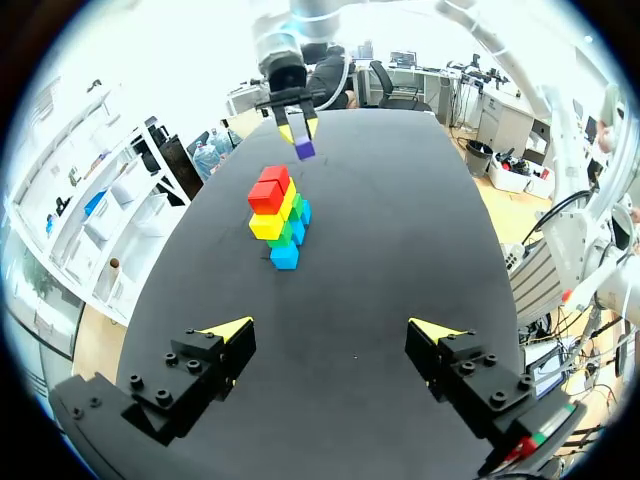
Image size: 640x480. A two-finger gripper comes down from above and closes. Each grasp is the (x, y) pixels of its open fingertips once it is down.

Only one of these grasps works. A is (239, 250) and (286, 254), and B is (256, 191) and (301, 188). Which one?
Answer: B

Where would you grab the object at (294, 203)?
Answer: [[245, 217], [299, 182]]

